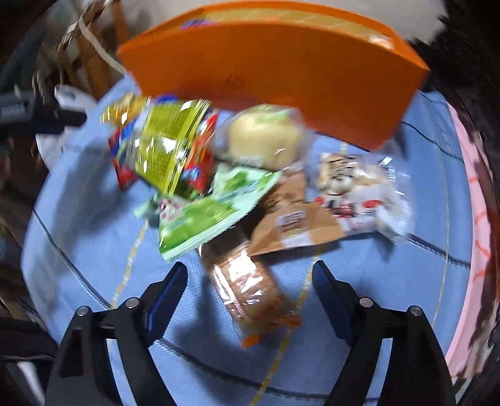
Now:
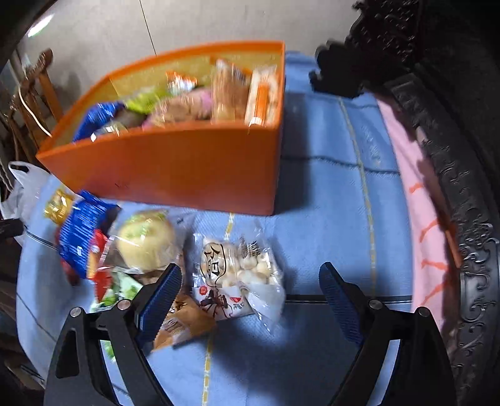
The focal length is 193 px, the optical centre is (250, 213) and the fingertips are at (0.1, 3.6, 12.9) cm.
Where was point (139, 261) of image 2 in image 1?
[261, 151]
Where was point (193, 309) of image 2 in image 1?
[321, 210]
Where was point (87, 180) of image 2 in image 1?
[178, 78]
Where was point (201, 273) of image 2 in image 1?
[318, 185]
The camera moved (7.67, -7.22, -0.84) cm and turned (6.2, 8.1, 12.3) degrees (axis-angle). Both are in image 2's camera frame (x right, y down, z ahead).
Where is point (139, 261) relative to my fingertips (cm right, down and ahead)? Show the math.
Same point in image 1: (261, 151)
Lens distortion: too large to triangulate
Estimated depth ≈ 14.2 cm
Right of the camera ≈ -9.5 cm
Down from the camera ≈ 4.1 cm
Offset = (right, down, depth) - fingertips = (-9.5, 4.1, 14.2) - (0.1, 3.6, 12.9) = (-9.6, 0.5, 1.3) cm
Between the fingers? no
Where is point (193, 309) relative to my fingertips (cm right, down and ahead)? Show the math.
Same point in image 1: (321, 210)
Lens distortion: too large to triangulate
Estimated depth ≈ 13.6 cm
Right of the camera ≈ -4.6 cm
Down from the camera ≈ 7.7 cm
Offset = (right, down, depth) - fingertips = (-4.6, 7.7, 13.6) - (0.1, 3.6, 12.9) = (-4.7, 4.1, 0.7) cm
Between the fingers? no
